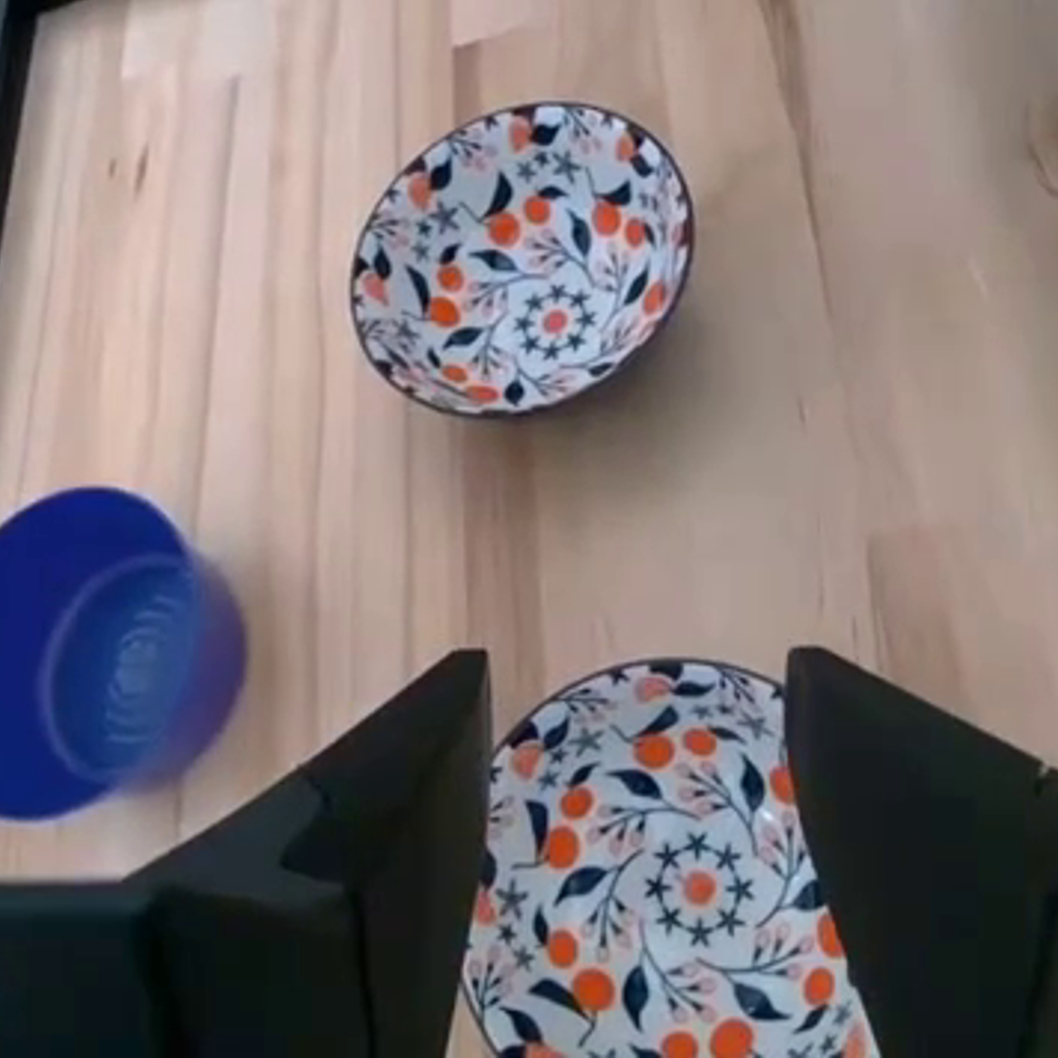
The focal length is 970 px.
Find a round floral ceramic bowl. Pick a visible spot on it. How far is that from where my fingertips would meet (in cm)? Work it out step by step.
Where the fingertips would meet: pixel (647, 700), depth ~ 11.0 cm
Round floral ceramic bowl: pixel (527, 242), depth ~ 36.6 cm
Forward = object depth - fingertip depth = 36.6 - 11.0 = 25.6 cm
Right of the fingertips ~ -2.2 cm
Down from the fingertips ~ -12.9 cm
Straight-line distance = sqrt(forward**2 + right**2 + down**2) = sqrt(25.6**2 + (-2.2)**2 + (-12.9)**2) = 28.8 cm
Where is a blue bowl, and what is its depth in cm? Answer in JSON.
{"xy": [84, 661], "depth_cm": 38.6}
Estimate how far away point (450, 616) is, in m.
0.345
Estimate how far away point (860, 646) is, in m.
0.301
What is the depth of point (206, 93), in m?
0.471
